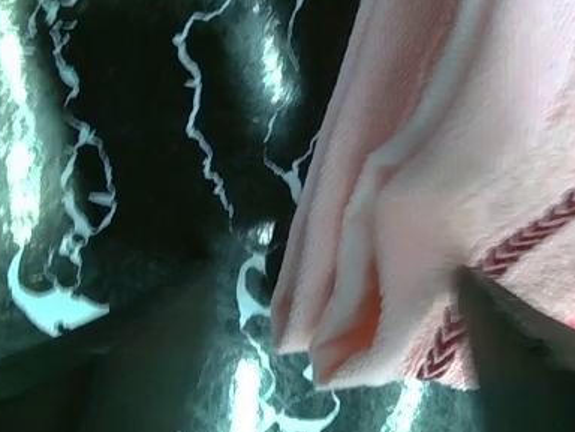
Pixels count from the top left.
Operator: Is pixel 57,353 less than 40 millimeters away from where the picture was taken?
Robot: Nope.
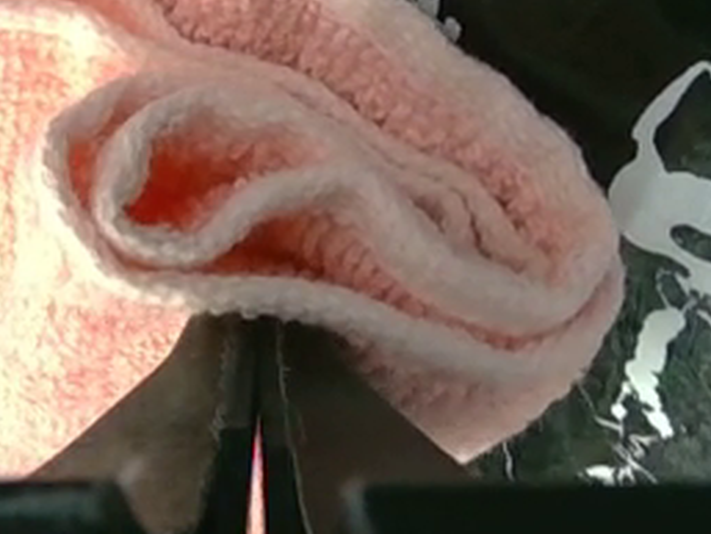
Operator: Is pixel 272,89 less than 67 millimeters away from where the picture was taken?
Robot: Nope.
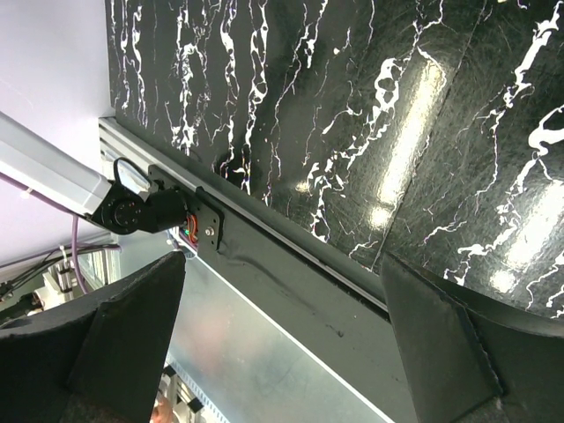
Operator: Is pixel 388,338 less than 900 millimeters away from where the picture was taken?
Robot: Yep.
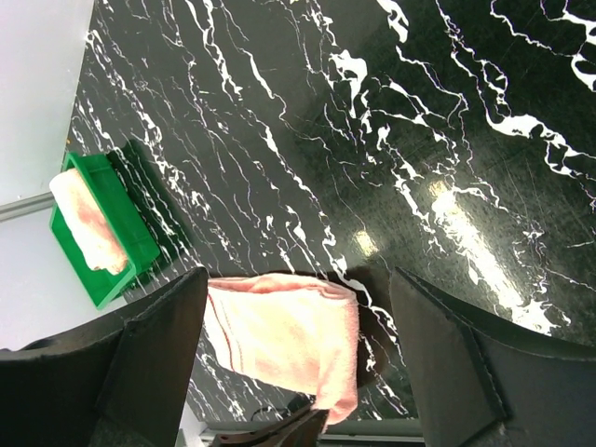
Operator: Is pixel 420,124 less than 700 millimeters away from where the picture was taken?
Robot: Yep.
